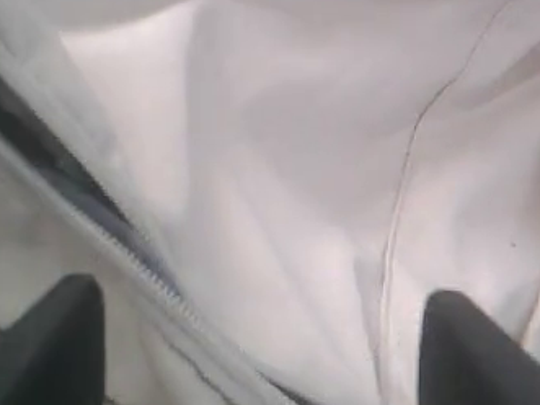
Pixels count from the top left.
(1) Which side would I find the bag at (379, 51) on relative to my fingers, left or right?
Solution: Right.
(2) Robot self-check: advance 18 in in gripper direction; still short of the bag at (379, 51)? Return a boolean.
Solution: False
